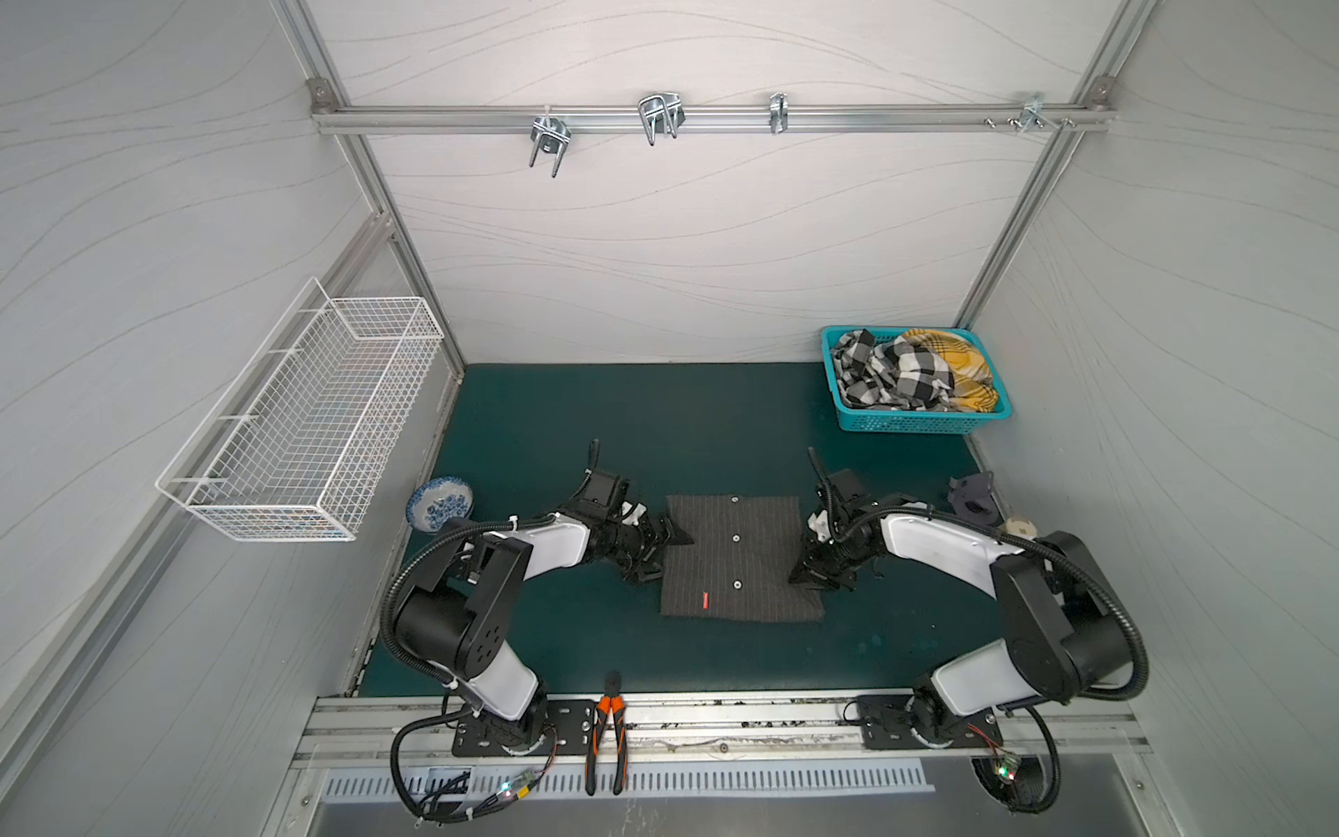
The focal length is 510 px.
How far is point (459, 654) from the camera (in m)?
0.448
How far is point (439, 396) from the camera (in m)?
1.205
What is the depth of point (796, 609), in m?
0.839
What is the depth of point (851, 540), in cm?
68.8
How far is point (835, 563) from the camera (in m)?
0.781
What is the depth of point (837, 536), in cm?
78.1
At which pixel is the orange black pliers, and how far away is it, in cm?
(612, 701), 76.5 cm
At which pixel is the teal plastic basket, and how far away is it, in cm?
(851, 420), 107.0 cm
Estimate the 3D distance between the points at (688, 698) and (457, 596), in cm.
46.2
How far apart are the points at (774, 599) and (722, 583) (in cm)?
8.8
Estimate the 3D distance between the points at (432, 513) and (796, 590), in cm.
68.8
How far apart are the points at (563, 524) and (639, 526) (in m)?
0.215
